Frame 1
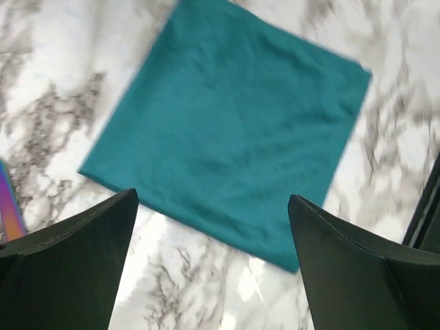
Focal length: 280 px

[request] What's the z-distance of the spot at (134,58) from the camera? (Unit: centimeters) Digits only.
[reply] 30.4
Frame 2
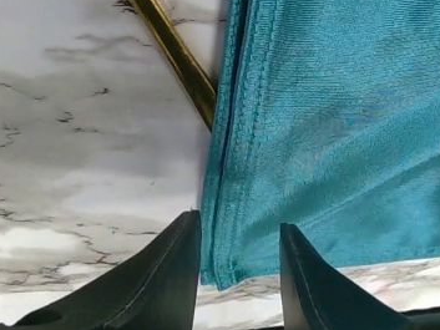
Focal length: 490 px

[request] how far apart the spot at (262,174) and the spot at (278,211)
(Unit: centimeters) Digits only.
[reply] 2.4
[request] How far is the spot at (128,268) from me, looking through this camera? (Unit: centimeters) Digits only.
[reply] 10.3
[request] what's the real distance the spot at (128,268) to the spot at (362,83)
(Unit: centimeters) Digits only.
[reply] 8.2
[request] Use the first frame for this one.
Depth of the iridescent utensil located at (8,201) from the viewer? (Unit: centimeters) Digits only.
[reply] 28.0
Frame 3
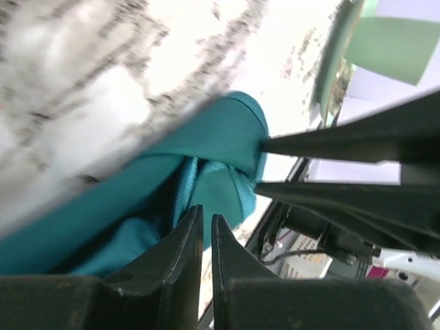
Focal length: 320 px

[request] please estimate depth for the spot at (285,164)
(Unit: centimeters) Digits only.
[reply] 42.2
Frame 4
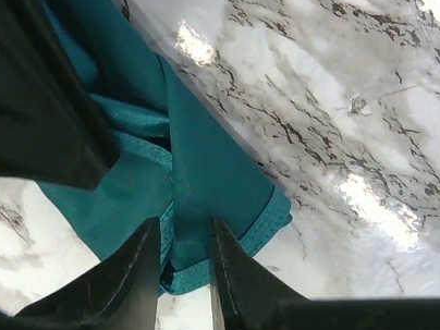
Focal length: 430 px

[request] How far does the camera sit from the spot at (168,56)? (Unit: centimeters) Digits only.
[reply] 16.3
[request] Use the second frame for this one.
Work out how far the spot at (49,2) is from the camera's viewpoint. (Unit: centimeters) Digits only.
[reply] 10.8
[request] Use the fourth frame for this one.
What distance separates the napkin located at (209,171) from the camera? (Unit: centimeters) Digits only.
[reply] 15.3
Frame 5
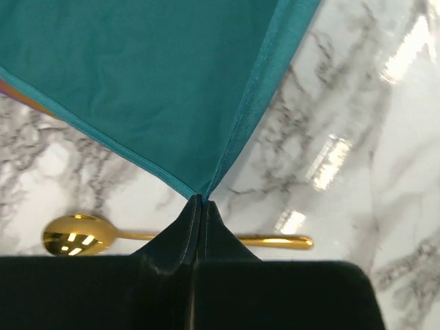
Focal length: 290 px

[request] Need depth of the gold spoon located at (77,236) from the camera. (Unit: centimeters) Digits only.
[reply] 22.1
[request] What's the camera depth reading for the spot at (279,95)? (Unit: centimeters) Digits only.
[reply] 19.5
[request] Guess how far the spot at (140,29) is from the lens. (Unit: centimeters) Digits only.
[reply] 19.7
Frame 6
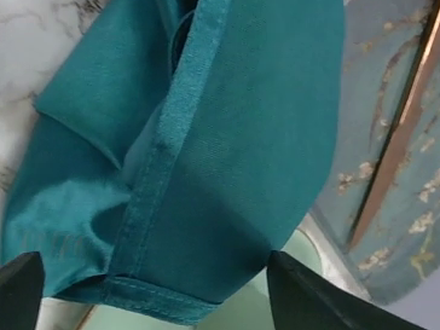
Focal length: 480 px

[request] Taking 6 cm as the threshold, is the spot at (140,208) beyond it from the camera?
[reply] Yes
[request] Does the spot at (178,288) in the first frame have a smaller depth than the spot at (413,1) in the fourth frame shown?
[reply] No
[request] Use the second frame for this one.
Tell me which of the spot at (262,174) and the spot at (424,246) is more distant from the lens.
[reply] spot at (424,246)
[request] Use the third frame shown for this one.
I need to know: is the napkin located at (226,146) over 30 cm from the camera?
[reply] No
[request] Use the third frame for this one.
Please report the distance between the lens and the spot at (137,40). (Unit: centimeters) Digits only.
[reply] 10.9
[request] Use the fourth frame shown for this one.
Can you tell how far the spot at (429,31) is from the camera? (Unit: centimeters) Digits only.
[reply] 13.8
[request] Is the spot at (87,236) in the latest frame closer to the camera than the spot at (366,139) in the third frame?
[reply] No
